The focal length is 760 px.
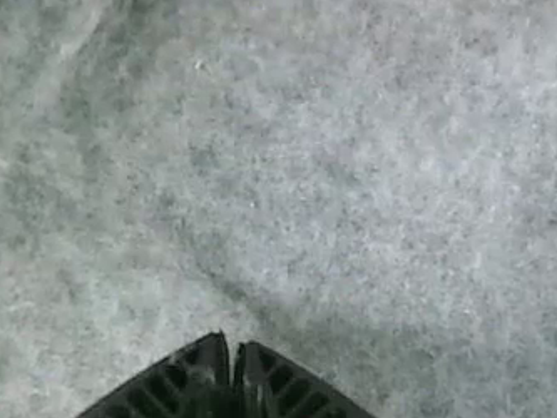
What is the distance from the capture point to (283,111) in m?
0.14

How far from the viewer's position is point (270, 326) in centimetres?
14.0

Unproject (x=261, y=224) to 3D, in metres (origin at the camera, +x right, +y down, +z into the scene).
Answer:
(-0.003, 0.003, 0.142)

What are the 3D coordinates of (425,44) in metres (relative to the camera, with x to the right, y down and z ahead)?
(0.028, -0.032, 0.147)

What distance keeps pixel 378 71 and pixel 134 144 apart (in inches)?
1.91

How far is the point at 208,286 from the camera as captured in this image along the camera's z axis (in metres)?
0.14

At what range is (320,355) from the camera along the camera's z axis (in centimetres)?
14.0

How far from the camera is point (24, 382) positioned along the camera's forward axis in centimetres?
13.7

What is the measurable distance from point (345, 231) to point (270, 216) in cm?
1.4

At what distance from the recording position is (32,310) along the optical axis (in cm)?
13.8

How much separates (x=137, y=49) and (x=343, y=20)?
40 millimetres

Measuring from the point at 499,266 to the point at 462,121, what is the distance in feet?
0.09

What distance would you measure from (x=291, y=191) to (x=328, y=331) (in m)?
0.03

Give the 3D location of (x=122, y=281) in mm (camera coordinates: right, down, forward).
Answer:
(-29, 13, 140)

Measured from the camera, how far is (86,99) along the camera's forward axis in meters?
0.14

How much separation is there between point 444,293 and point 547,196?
2.7 cm

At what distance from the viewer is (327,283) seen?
0.464 feet

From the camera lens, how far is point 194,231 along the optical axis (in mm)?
141
